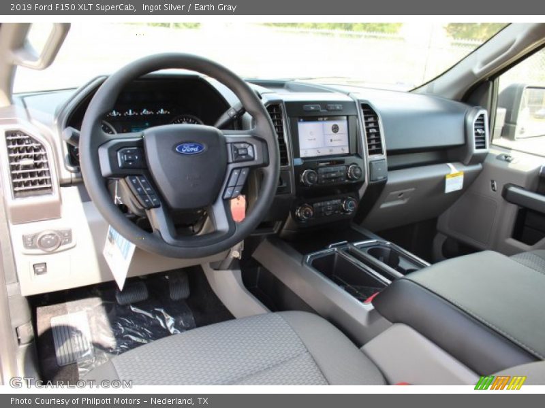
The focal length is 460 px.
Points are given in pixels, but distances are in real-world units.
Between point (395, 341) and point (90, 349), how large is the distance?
1319 mm

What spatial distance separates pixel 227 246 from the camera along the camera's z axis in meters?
1.27

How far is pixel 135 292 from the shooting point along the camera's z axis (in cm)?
214

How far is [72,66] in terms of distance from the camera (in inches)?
85.7

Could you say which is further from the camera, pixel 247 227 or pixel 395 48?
pixel 395 48

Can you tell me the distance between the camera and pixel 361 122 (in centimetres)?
205

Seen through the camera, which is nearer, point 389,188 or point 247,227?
point 247,227

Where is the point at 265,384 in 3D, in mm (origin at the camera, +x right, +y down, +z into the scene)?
(-17, 435, 1097)

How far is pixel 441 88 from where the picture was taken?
2.75 m

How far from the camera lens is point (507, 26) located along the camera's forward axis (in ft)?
7.25

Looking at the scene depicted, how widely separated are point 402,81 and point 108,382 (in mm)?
2584

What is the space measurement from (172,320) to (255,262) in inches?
19.0

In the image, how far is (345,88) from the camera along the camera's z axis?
233cm

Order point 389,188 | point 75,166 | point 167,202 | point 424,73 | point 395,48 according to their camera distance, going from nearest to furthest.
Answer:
point 167,202, point 75,166, point 389,188, point 424,73, point 395,48

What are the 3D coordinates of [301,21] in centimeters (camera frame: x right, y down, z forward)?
(10, -64, 159)

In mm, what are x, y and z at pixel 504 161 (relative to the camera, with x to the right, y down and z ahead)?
(1317, -242, 2586)

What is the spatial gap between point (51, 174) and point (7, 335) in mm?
554

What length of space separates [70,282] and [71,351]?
1.14 feet

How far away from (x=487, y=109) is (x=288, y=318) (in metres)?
2.00

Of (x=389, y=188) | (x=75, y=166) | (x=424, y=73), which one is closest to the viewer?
(x=75, y=166)

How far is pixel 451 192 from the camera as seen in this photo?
2.62 meters

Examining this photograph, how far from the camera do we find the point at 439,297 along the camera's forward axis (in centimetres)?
125

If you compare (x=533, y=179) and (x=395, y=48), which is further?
(x=395, y=48)
